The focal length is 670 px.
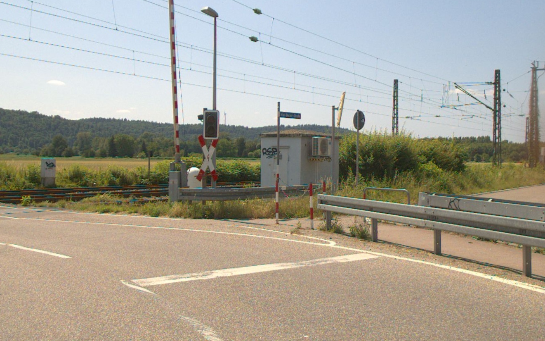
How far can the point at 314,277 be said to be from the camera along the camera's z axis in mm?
8489

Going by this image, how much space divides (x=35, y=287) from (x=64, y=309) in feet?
4.72

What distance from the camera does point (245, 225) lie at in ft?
51.6

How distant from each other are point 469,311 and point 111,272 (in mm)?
4691

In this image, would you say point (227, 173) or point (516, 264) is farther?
point (227, 173)

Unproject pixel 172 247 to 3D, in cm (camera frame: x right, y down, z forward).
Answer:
(-172, 126, 1153)

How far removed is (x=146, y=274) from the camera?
8.89m

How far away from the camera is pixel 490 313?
6585 millimetres

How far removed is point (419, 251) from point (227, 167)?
132 feet

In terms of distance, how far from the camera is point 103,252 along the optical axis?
1092cm

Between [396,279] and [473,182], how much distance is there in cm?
2888

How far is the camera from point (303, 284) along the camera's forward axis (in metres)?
7.99

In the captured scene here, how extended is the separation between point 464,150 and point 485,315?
103 ft

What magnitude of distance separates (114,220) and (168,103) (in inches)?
145

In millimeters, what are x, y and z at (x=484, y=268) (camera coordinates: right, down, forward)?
(2820, 1238, 8873)

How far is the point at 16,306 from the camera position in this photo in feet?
22.9

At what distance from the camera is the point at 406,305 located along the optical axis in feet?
22.9

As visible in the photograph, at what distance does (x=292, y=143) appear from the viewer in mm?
22859

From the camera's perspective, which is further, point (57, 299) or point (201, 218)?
point (201, 218)

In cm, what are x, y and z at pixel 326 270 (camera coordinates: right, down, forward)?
(72, 128, 898)

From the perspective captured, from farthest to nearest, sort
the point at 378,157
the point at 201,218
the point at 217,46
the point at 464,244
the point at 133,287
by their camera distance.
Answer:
the point at 378,157, the point at 217,46, the point at 201,218, the point at 464,244, the point at 133,287

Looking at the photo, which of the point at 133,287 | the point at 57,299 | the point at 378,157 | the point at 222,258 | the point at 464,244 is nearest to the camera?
the point at 57,299

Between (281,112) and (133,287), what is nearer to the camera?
(133,287)
